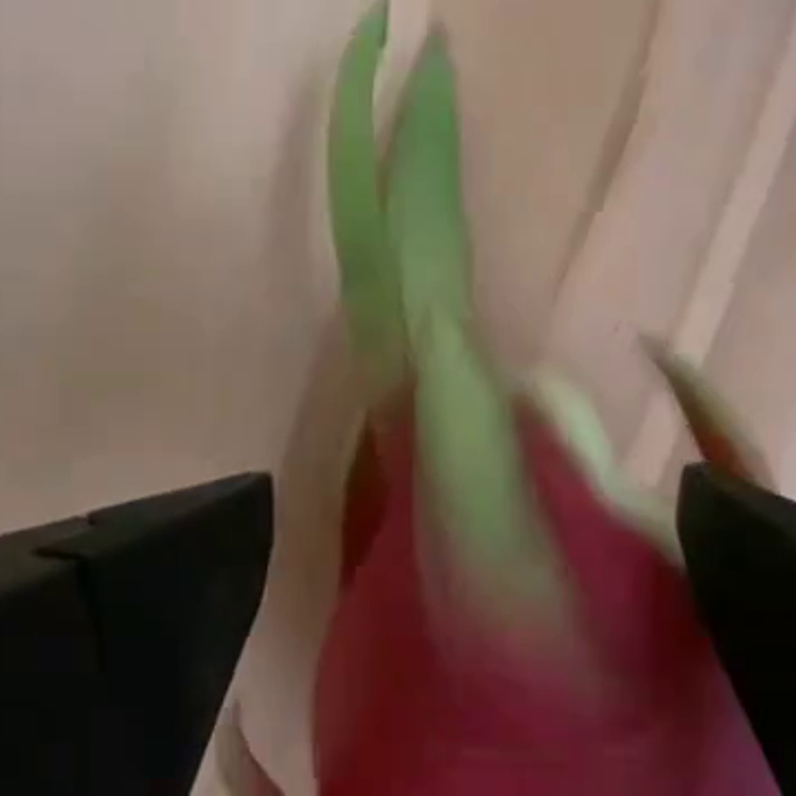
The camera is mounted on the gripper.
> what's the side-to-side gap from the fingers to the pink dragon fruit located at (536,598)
right 12 mm
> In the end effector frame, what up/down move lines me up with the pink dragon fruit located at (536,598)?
down 11 mm
